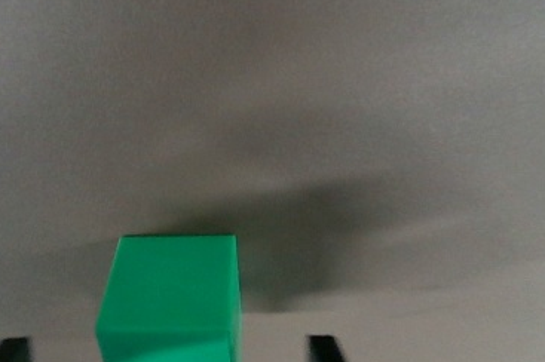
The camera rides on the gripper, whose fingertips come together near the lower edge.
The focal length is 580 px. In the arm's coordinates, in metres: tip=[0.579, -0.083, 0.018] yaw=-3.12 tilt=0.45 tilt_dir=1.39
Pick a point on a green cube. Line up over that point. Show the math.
Green cube: pixel (168, 319)
Spot straight below the gripper: (169, 353)
Offset right in the picture: about 0.001 m
Offset up in the picture: about 0.019 m
Picture right, in the arm's axes = (cos(yaw), sin(yaw)) = (cos(-3.12), sin(-3.12)) = (-1.000, -0.022)
Picture up, in the arm's axes = (-sin(yaw), cos(yaw)) = (0.022, -1.000)
Move = offset right * picture right + offset up * picture up = 0.001 * (-1.000, -0.022) + 0.019 * (0.022, -1.000) = (-0.001, -0.019) m
Target = tip + move = (0.579, -0.083) + (-0.001, -0.019) = (0.578, -0.102) m
Length of the move = sqrt((-0.001)^2 + (-0.019)^2) = 0.019 m
Lined up before the move (within 0.02 m)? 0.019 < 0.02, so yes
